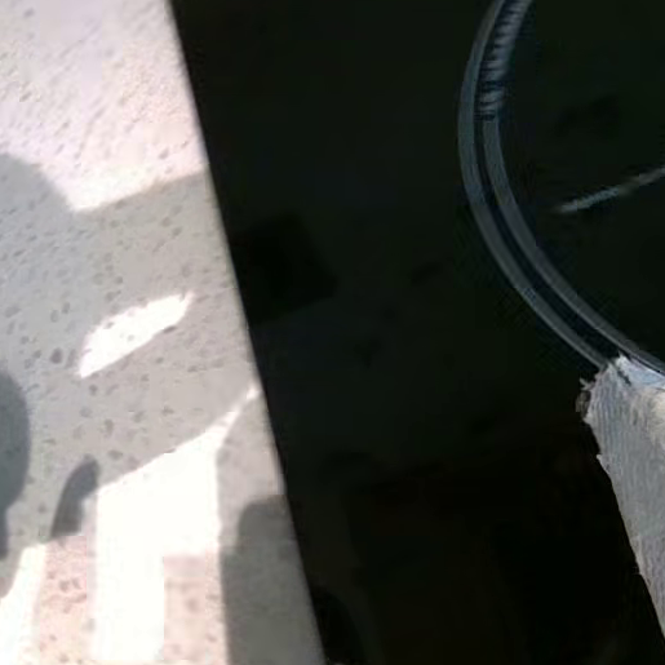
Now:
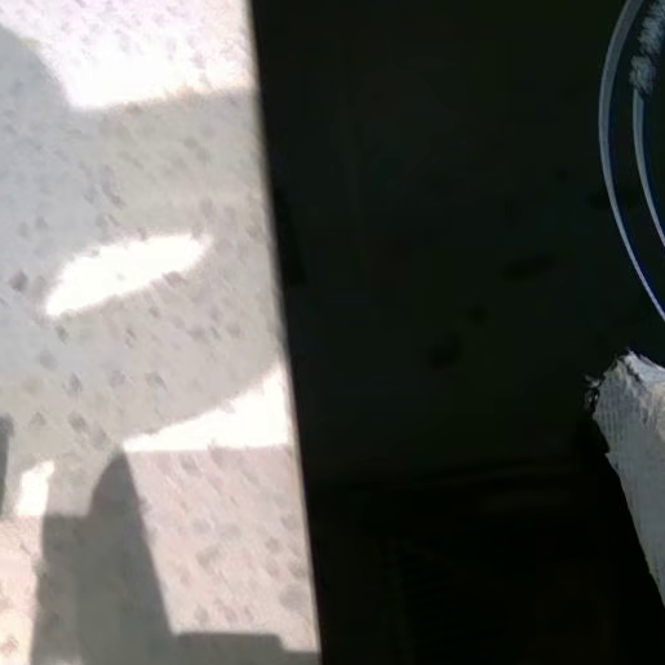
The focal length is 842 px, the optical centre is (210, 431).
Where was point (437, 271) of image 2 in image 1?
[358, 289]
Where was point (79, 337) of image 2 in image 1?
[107, 390]
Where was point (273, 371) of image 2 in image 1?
[250, 388]
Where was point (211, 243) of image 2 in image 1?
[193, 298]
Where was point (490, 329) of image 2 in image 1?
[401, 326]
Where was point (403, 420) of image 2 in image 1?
[347, 406]
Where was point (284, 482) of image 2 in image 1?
[268, 468]
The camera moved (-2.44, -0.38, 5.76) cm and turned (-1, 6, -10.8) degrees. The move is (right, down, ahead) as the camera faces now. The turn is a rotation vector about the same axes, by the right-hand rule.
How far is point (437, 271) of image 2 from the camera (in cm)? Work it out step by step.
Same point in image 1: (358, 289)
Lens distortion: small
With the camera's turn undone = (358, 289) rotated by (1, -6, 10.8) degrees = (294, 298)
Shift in x = 294 - 437 = -143 px
Pixels from centre = 294 - 210 = 84 px
Depth = (focal length * move right - pixels from centre * move ahead) / shift = (842 * (-2.44) - 84 * 5.76) / (-143) = (-2054.48 - 483.84) / (-143) = -2538.32 / (-143) = 17.8 cm
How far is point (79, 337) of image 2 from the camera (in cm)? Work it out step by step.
Same point in image 1: (107, 390)
Lens distortion: small
With the camera's turn undone = (107, 390) rotated by (1, -6, 10.8) degrees = (28, 347)
Shift in x = 28 - 79 = -51 px
Pixels from centre = 28 - 210 = -182 px
Depth = (focal length * move right - pixels from centre * move ahead) / shift = (842 * (-2.44) - (-182) * 5.76) / (-51) = (-2054.48 - (-1048.32)) / (-51) = -1006.16 / (-51) = 19.7 cm
